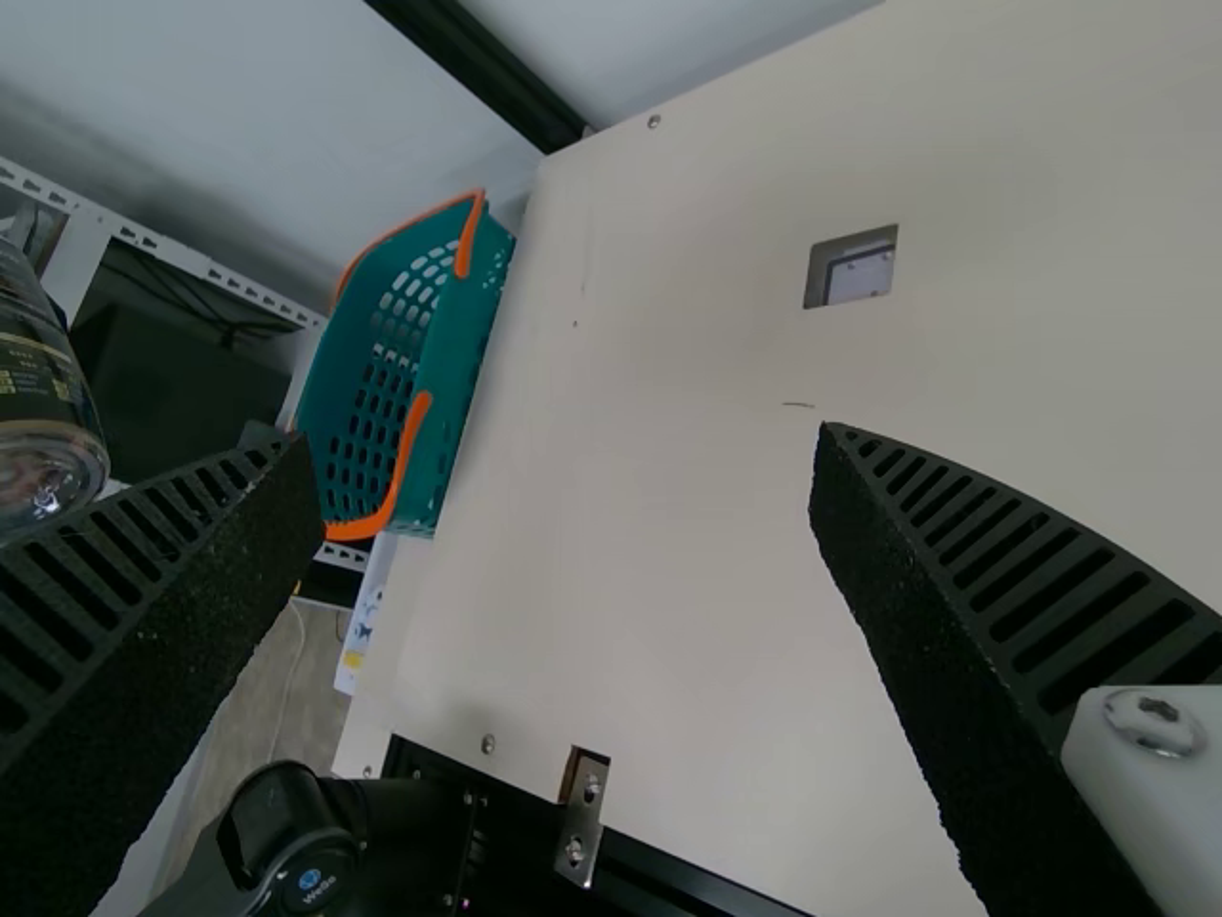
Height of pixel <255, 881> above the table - 6 in
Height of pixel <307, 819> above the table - 5 in
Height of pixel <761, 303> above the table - 0 in
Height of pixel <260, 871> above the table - 6 in
